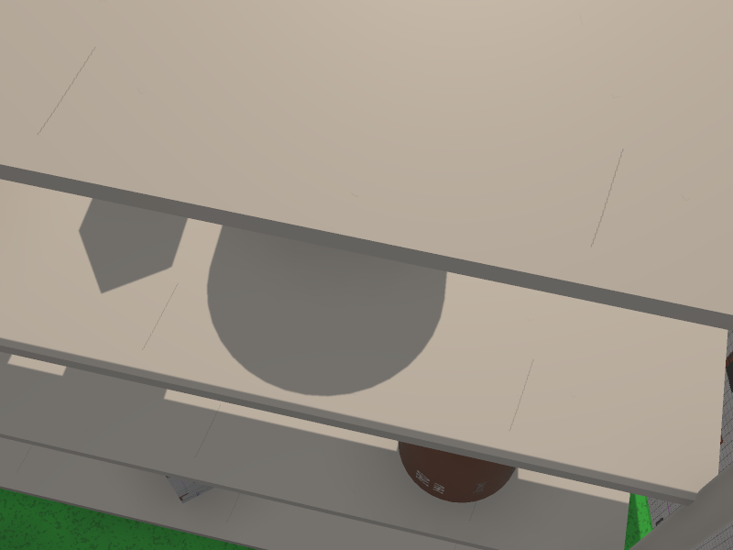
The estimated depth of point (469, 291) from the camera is 0.407 metres.
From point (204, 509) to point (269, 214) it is 0.449 metres.
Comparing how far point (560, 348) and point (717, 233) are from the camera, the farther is point (560, 348).
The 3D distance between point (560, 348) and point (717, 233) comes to 0.150 metres.
